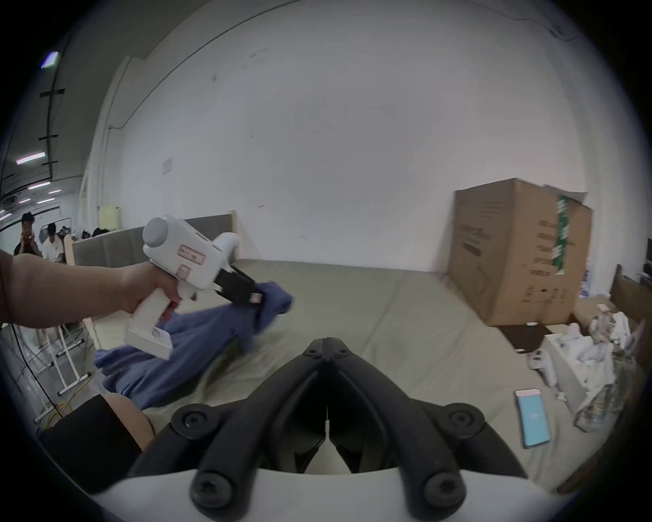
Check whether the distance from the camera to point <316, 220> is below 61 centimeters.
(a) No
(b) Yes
a
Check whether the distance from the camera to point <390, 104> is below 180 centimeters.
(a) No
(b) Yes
b
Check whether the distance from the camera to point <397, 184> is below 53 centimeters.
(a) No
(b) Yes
a
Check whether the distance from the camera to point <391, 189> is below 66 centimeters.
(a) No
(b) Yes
a
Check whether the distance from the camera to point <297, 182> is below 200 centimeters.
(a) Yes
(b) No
a
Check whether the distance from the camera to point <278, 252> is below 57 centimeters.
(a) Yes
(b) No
b
